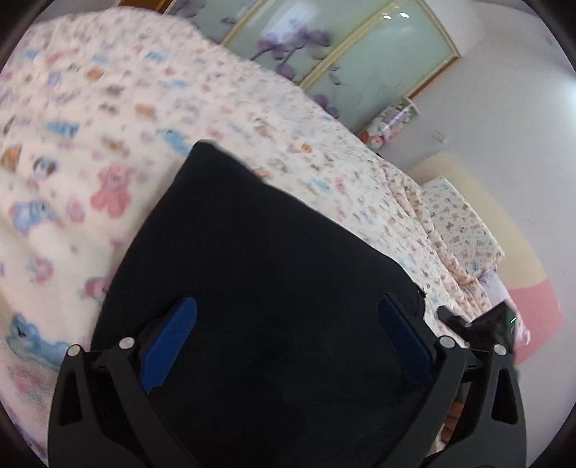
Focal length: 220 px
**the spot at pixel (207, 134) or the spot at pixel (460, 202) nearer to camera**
the spot at pixel (207, 134)

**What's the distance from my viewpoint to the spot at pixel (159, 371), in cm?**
6.2 cm

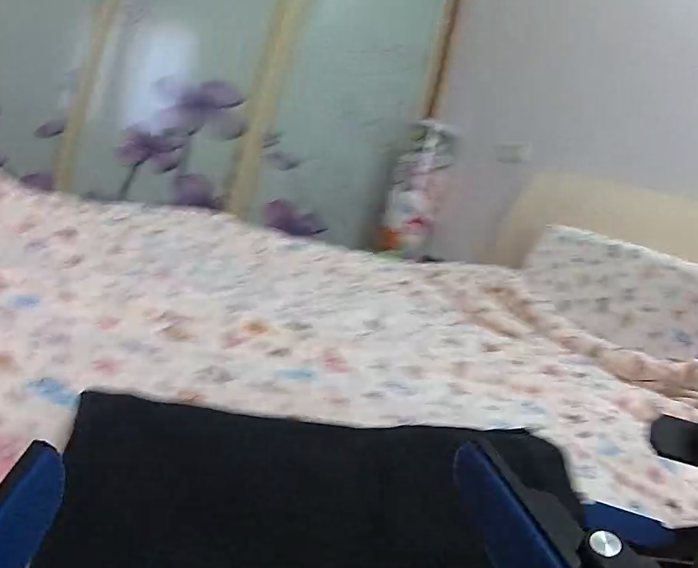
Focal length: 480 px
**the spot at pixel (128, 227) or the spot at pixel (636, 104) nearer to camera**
the spot at pixel (128, 227)

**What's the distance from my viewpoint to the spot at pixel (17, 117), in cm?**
176.2 cm

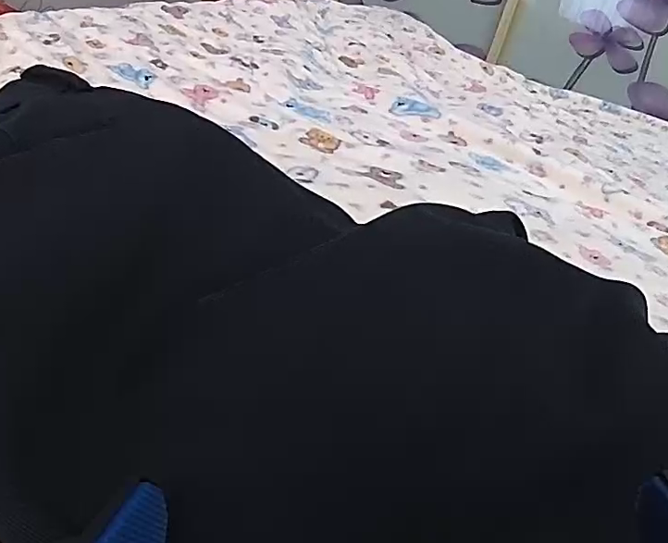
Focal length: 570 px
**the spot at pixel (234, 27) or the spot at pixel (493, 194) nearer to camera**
the spot at pixel (493, 194)

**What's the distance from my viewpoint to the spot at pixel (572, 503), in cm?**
13.1 cm

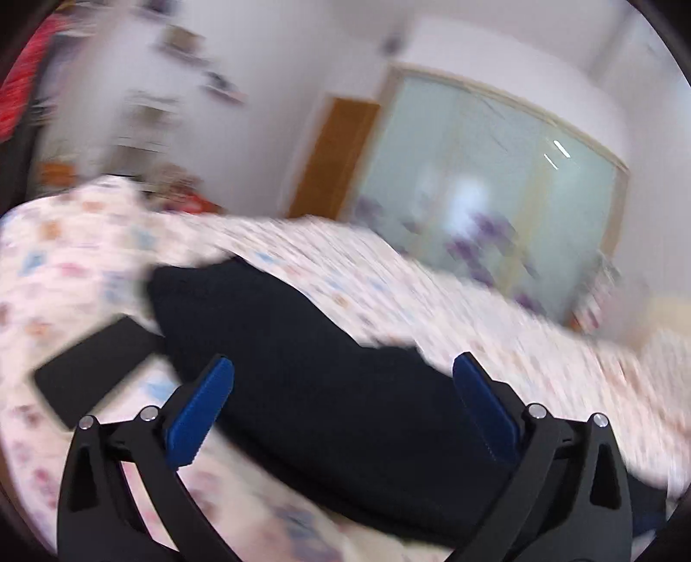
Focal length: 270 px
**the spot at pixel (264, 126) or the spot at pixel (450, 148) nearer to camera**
the spot at pixel (450, 148)

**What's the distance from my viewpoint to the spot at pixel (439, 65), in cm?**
191.8 cm

